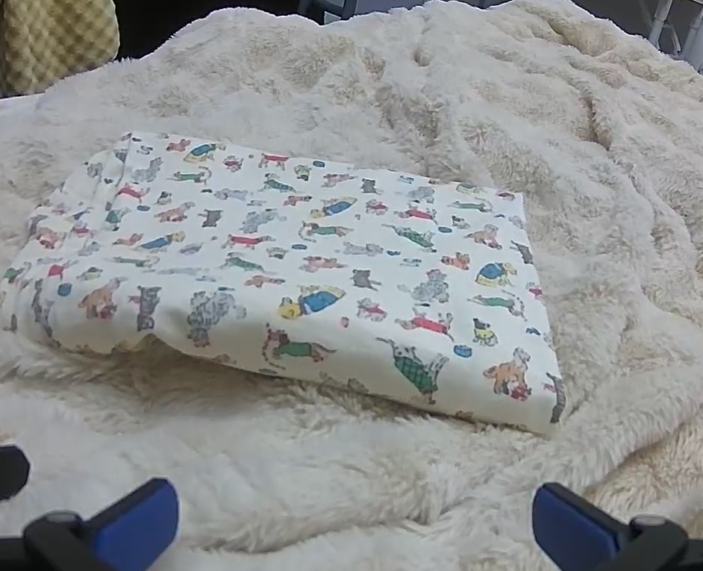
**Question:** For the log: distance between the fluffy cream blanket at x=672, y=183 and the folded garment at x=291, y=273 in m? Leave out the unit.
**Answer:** 0.392

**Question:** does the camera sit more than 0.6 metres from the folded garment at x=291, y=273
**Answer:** No.

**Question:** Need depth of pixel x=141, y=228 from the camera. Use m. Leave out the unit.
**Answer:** 0.312

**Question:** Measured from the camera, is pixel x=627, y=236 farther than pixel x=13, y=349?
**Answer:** Yes.

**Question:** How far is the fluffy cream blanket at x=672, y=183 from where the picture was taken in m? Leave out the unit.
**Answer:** 0.454

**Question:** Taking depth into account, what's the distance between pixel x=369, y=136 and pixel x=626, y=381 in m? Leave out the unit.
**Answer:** 0.313

